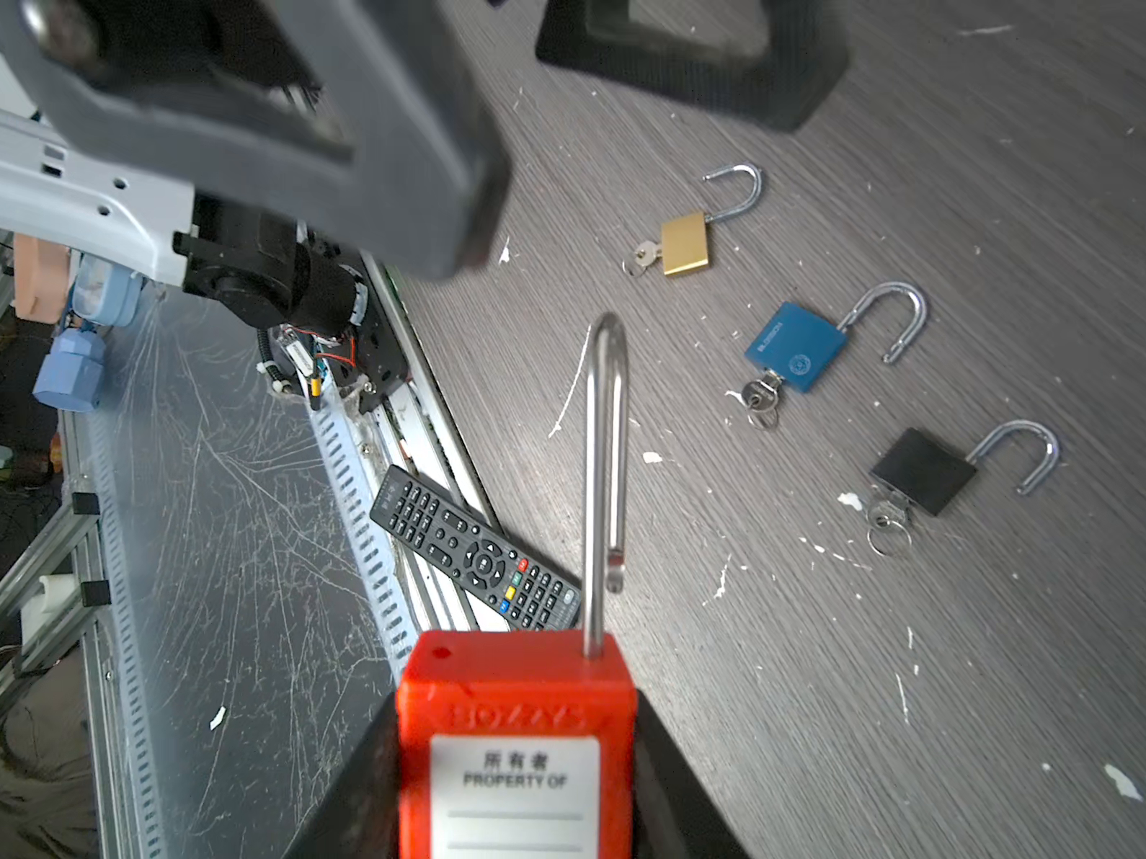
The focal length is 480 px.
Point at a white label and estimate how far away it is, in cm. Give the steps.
Position in the image: (514, 788)
Opposite edges: (431, 799), (599, 799)
Apparent size = 599 - 431 = 168 px
Actual size: about 2.6 cm
Distance = focal length * actual size / apparent size = 480 * 2.6 / 168 = 7.4 cm
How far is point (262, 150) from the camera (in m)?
0.064
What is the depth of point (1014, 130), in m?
0.243
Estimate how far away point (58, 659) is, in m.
0.642
